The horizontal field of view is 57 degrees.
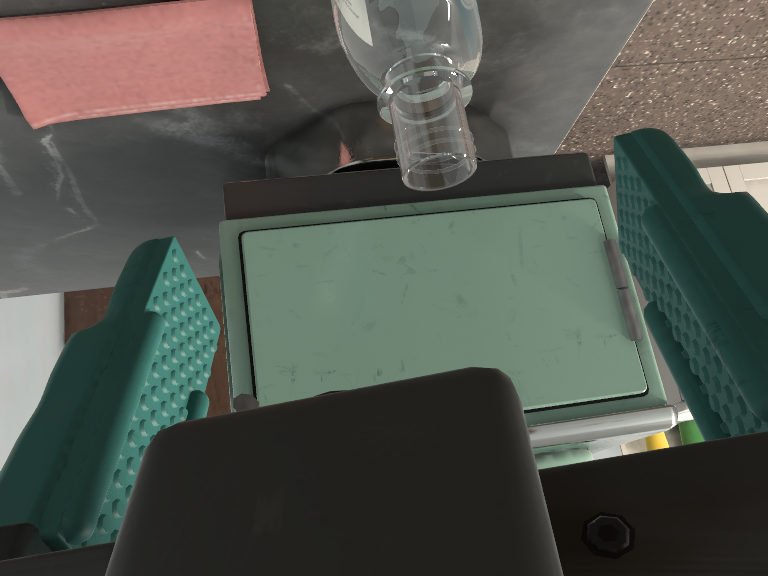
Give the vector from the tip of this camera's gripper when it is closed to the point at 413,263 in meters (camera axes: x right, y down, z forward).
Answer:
(0.014, -0.004, 0.268)

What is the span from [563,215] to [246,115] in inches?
8.51

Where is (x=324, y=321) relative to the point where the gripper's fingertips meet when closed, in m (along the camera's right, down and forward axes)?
(-0.038, 0.030, 0.250)

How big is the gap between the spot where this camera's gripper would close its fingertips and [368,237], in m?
0.27

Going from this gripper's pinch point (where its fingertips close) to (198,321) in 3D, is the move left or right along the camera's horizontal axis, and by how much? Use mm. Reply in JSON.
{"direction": "left", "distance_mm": 45}

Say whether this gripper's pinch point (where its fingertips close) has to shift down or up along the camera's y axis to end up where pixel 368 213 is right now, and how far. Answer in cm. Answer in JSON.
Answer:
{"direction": "up", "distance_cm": 3.5}

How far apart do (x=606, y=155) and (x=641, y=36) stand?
606mm

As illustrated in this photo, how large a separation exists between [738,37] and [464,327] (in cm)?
172.9

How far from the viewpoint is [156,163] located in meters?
0.50

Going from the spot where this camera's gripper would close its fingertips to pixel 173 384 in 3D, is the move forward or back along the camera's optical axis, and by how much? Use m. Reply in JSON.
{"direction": "back", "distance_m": 0.018}

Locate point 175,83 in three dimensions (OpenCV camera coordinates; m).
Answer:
(-0.123, -0.120, 0.416)

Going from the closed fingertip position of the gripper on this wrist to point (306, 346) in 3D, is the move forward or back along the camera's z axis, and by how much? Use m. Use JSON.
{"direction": "forward", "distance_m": 0.244}

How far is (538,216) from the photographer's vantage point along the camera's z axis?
446mm

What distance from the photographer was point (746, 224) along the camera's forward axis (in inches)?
4.34

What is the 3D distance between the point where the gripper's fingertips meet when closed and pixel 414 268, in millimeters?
268

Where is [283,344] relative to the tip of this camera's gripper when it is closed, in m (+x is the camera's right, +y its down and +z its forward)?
(-0.061, 0.043, 0.243)

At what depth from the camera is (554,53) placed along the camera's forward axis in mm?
453

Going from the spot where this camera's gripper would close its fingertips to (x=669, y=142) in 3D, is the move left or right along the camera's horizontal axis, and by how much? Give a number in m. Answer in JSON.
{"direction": "right", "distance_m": 0.051}

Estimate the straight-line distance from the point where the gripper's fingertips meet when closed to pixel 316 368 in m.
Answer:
0.25

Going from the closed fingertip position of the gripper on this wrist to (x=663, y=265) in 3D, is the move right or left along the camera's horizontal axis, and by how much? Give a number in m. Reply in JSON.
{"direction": "right", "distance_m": 0.046}
